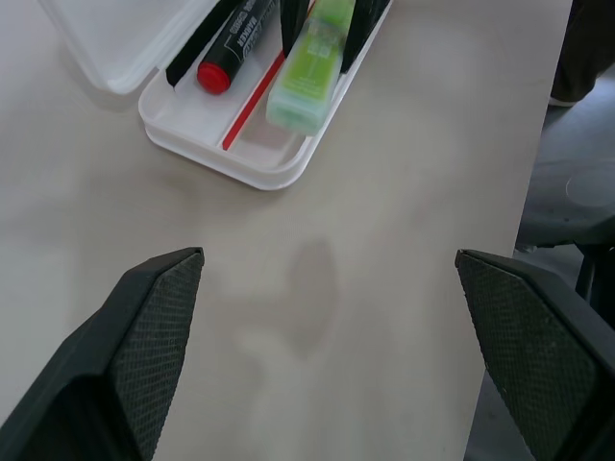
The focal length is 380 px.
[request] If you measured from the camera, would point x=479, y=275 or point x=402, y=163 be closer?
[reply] point x=479, y=275
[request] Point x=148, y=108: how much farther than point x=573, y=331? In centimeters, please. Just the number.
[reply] 14.1
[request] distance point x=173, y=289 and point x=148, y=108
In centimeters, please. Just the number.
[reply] 15.7
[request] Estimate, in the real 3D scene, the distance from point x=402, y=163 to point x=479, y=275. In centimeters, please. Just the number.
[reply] 12.9
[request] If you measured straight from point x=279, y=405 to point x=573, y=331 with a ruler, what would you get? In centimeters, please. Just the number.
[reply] 13.4
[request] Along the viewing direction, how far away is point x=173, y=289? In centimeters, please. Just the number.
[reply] 8.1
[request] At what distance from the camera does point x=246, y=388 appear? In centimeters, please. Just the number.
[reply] 16.9
